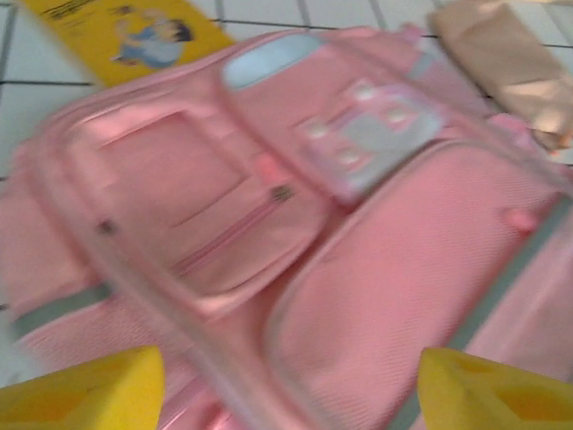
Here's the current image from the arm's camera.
[request] Give me the depth of pixel (210,142). Use a full sentence.
[reply] Pixel (210,142) lies at roughly 284 millimeters from the camera.
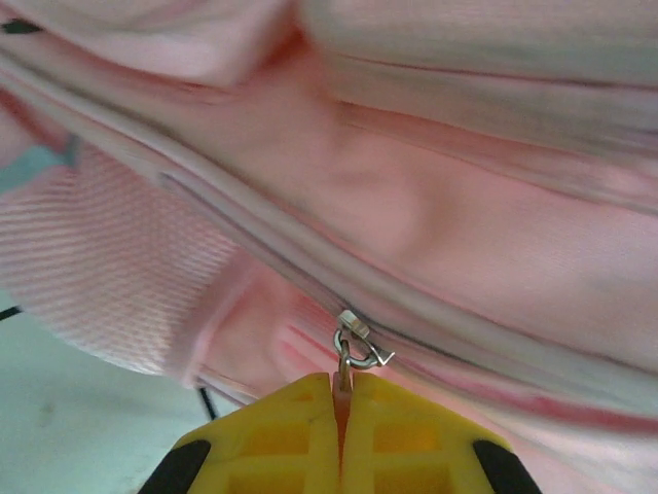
[request] Give me the depth of pixel (116,478). Use a full sentence.
[reply] Pixel (116,478) lies at roughly 169 millimeters from the camera.
